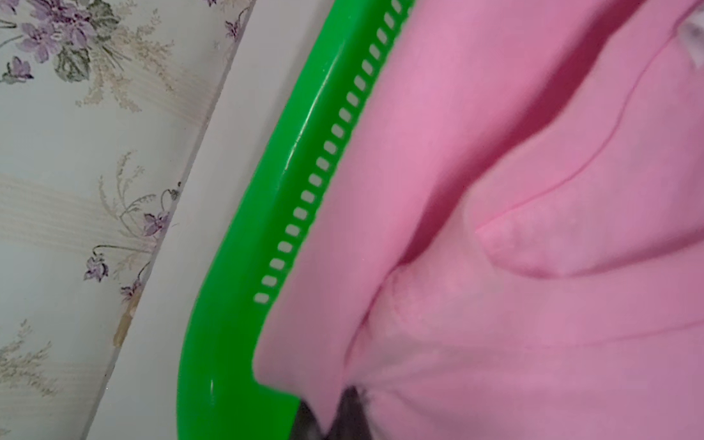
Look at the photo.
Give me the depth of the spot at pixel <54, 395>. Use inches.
approximately 12.9 in

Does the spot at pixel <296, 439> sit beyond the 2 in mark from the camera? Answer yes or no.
yes

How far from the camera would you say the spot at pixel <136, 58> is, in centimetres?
approximately 30.9 cm

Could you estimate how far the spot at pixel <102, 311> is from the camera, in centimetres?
approximately 34.0 cm

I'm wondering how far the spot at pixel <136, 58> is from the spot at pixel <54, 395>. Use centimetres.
approximately 24.3 cm

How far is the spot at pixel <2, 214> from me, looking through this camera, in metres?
approximately 0.269 m

